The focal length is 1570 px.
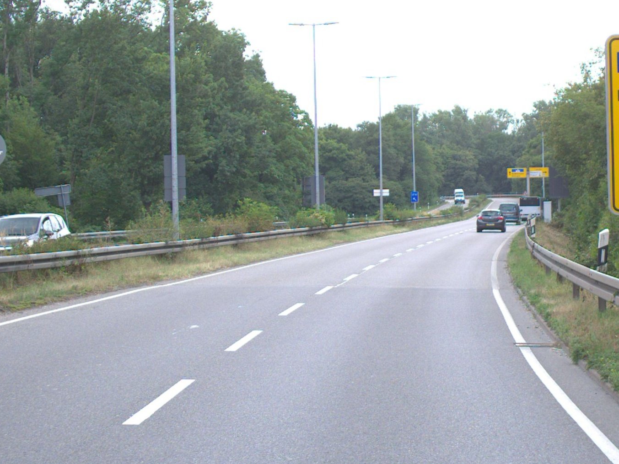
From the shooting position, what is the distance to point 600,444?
1079 cm

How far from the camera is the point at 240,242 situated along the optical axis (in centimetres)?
4942

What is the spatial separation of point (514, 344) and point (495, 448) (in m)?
8.65

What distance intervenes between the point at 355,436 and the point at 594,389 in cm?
404

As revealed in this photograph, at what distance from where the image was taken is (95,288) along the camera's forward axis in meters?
28.3

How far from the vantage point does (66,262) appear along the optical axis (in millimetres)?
31412

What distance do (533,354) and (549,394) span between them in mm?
3948

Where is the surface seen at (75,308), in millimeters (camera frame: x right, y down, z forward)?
(-3631, 1187, 24462)

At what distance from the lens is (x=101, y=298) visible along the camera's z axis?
27211 millimetres

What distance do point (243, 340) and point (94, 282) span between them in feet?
35.4

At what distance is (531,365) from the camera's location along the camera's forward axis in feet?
54.4

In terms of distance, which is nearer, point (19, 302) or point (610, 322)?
point (610, 322)

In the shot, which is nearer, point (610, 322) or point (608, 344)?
point (608, 344)

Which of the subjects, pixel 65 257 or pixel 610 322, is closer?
pixel 610 322

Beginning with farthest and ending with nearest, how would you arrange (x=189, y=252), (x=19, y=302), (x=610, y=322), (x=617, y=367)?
(x=189, y=252)
(x=19, y=302)
(x=610, y=322)
(x=617, y=367)

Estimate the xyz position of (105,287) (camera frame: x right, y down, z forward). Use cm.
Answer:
(-367, 100, 2838)

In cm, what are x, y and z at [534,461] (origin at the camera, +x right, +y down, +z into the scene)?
(145, 148, 1008)

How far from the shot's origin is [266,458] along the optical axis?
32.6 ft

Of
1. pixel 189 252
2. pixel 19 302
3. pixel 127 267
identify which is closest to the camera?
pixel 19 302

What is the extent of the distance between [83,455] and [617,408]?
4.88m

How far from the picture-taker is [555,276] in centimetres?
3206

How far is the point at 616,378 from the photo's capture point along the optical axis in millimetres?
13913

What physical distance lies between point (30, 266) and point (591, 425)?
737 inches
